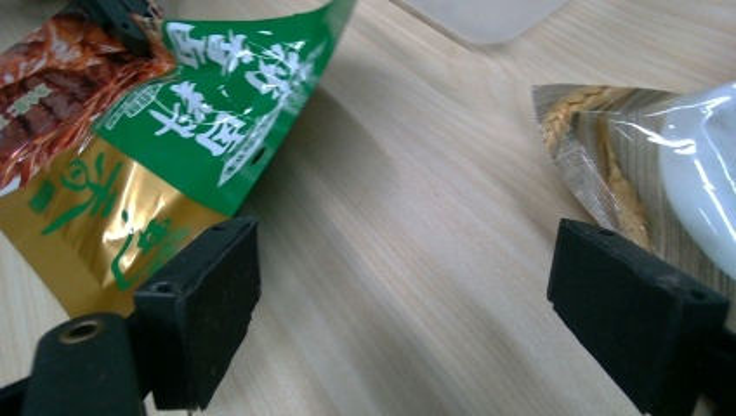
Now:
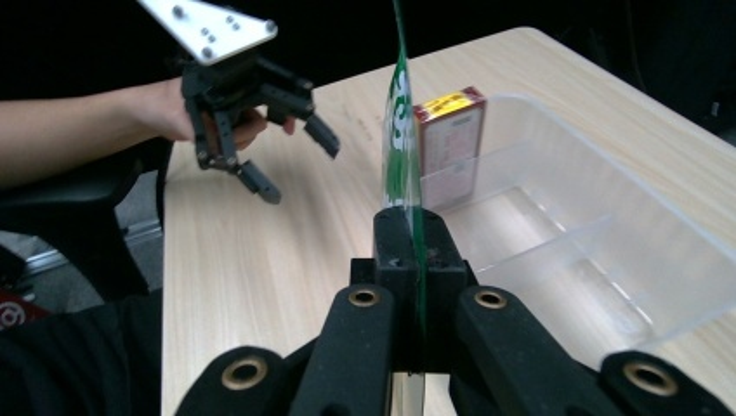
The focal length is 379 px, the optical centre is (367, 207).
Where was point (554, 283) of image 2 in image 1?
out of view
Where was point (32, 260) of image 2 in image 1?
out of view
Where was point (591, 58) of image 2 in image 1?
out of view
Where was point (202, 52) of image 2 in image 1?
out of view
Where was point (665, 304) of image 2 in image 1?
out of view
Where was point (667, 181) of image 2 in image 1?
out of view
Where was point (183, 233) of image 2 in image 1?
out of view
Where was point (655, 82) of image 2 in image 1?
out of view
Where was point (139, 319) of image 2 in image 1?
out of view
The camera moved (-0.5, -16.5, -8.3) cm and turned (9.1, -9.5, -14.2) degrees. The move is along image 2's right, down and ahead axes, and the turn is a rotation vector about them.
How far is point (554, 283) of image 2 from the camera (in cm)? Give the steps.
In image 1: out of view, so can't triangulate
Depth by eye: about 32.3 cm
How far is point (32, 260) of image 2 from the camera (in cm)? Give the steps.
In image 1: out of view, so can't triangulate
Depth by eye: about 129.1 cm
